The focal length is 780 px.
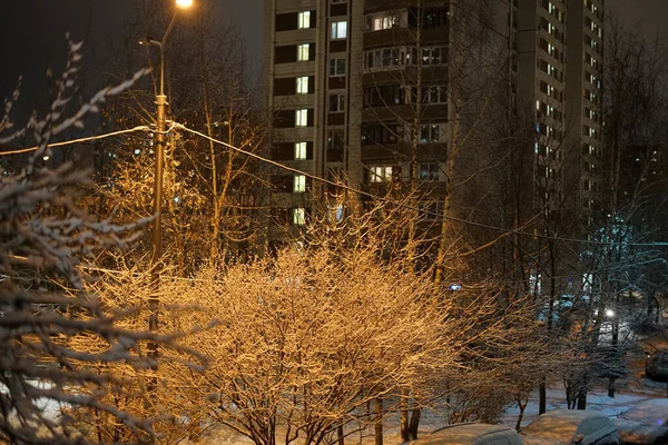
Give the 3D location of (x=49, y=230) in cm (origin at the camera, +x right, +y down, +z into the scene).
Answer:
(-131, 4, 358)

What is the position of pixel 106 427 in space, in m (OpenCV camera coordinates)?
(-3.47, 3.13, 11.87)

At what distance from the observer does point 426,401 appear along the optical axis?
591 inches

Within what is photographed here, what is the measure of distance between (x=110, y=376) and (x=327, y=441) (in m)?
10.6

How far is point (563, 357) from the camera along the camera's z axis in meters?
18.2

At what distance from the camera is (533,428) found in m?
16.6

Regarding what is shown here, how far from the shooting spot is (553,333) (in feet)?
68.6

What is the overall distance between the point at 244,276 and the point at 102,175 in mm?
17916

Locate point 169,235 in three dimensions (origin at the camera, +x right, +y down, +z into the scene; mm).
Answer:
(-4548, 355, 21547)

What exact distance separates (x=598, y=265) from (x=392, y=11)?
34.9 ft

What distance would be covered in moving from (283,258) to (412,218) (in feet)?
18.4

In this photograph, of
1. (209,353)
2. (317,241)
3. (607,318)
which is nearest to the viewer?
(209,353)

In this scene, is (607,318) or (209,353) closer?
(209,353)

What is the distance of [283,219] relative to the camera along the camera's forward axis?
35094 mm

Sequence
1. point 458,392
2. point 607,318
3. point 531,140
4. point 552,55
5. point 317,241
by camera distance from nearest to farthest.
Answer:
1. point 317,241
2. point 458,392
3. point 607,318
4. point 531,140
5. point 552,55

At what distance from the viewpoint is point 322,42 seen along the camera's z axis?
2226 inches

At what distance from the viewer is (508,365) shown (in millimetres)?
17031

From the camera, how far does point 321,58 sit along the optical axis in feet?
185

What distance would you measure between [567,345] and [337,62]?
38964mm

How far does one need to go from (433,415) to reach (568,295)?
20.8 ft

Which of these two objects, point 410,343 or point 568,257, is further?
point 568,257

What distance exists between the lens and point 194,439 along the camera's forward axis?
12969mm

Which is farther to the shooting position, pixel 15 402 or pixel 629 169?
pixel 629 169
